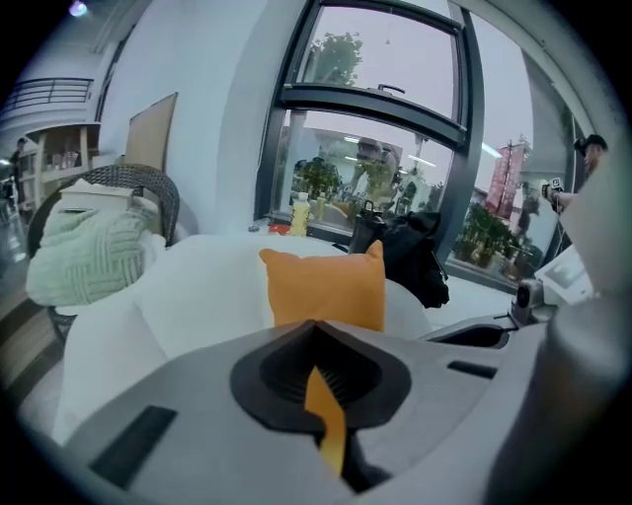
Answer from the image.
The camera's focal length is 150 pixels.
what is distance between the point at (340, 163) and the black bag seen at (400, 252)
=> 0.542 metres
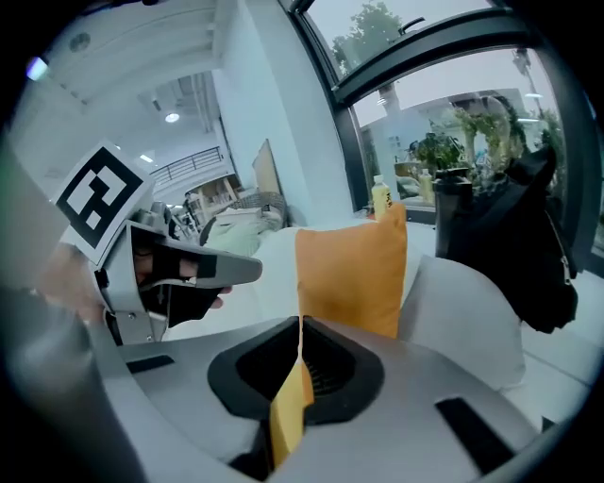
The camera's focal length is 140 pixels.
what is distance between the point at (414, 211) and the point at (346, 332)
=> 0.627 metres
